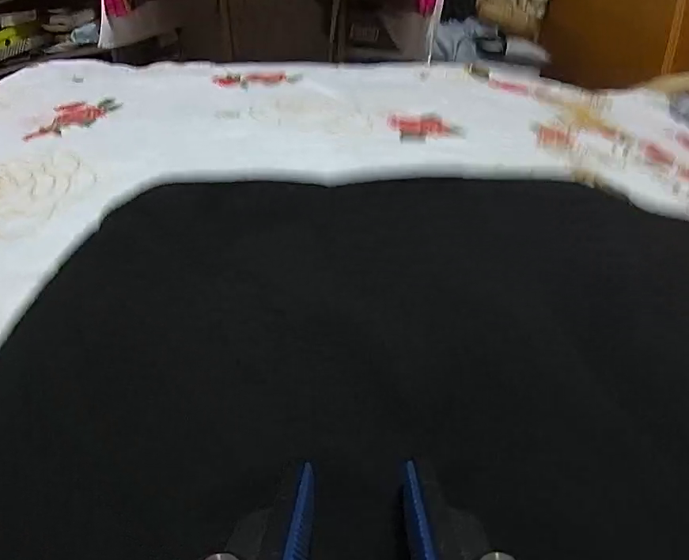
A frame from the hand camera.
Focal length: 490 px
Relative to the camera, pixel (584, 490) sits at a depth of 11.3 centimeters.
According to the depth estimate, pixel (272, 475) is 12.2 centimeters from the camera.
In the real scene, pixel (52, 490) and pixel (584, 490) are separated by 15.3 centimeters, point to point.
